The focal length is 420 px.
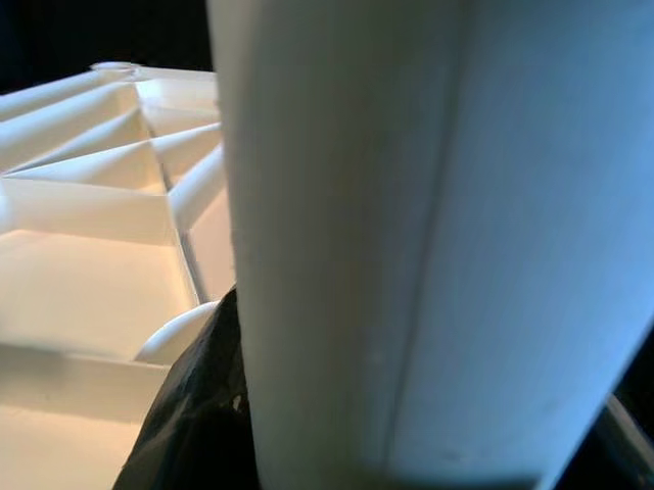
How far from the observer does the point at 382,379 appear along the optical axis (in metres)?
0.054

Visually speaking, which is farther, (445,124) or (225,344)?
(225,344)

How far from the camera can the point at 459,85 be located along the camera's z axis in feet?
0.129

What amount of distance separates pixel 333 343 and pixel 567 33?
42 mm

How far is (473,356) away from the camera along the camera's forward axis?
51 millimetres

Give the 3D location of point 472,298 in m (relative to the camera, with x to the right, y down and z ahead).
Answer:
(0.017, 0.007, 0.048)

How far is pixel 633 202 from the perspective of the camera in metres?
0.043

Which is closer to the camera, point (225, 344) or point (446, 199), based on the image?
point (446, 199)

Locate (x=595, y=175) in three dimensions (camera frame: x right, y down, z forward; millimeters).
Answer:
(27, -7, 42)

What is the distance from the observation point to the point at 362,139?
42mm

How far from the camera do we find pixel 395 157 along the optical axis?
42mm

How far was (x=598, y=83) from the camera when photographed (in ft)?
0.128

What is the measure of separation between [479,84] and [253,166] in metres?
0.028

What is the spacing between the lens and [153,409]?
61 mm

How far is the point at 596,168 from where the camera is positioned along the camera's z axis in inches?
1.64

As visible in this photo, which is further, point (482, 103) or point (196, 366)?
point (196, 366)

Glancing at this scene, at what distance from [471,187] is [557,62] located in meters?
0.014

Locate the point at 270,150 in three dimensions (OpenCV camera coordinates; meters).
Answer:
(-0.007, -0.011, 0.049)
